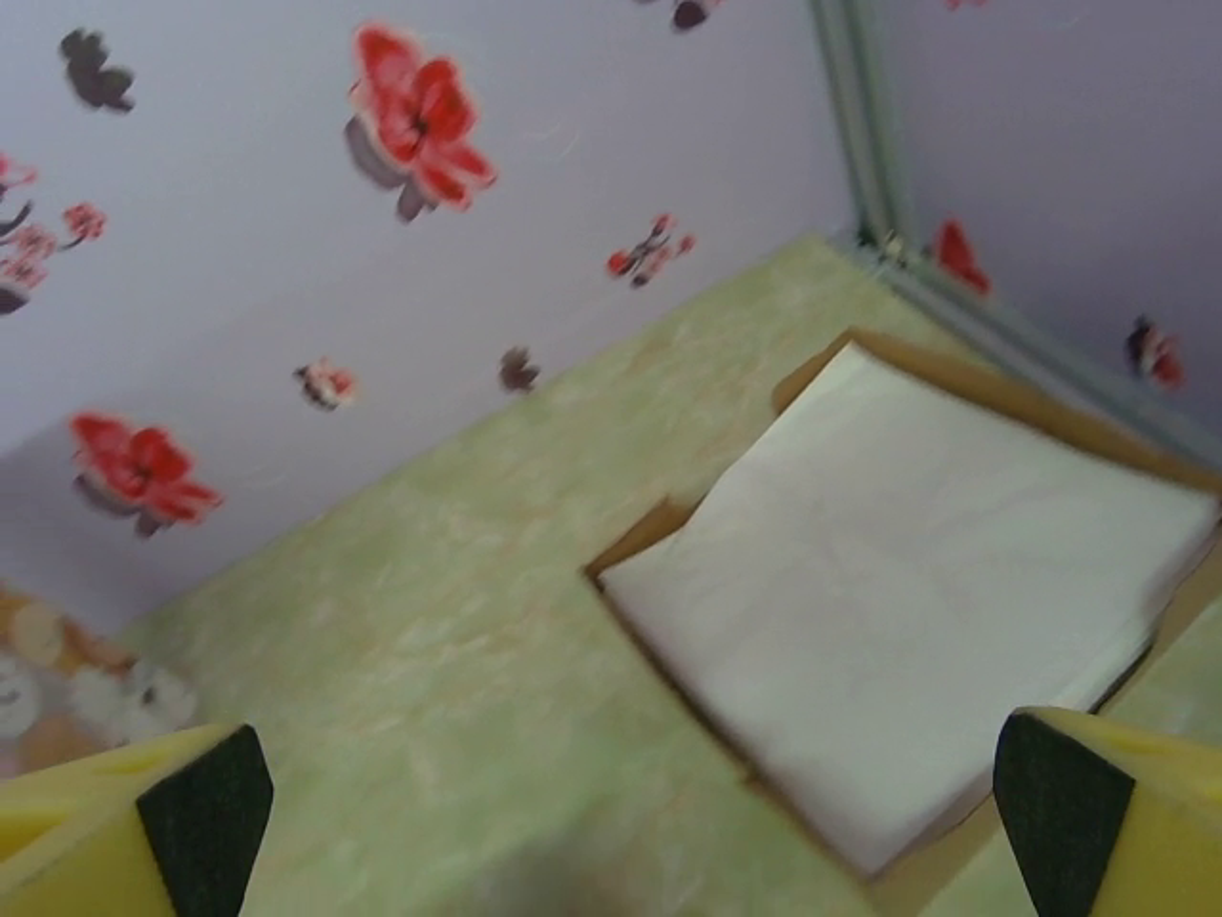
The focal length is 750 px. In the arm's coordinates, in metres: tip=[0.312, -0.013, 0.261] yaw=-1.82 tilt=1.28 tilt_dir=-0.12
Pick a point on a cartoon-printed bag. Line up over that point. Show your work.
Cartoon-printed bag: at (79, 698)
Going straight down, the gripper lands: below the picture
Offset right in the picture ≈ -0.384 m
Offset up in the picture ≈ 0.163 m
Picture right, in the arm's axes = (cos(yaw), sin(yaw)) = (cos(-1.82), sin(-1.82)) = (-0.247, -0.969)
Picture up, in the arm's axes = (-sin(yaw), cos(yaw)) = (0.969, -0.247)
Move = offset right · picture right + offset up · picture up = -0.384 · (-0.247, -0.969) + 0.163 · (0.969, -0.247) = (0.253, 0.332) m
Target = tip + move = (0.312, -0.013) + (0.253, 0.332) = (0.565, 0.319) m
Distance to move = √(0.253² + 0.332²) = 0.417 m
Lined up to begin with (within 0.02 m)? 0.417 ≥ 0.02, so no
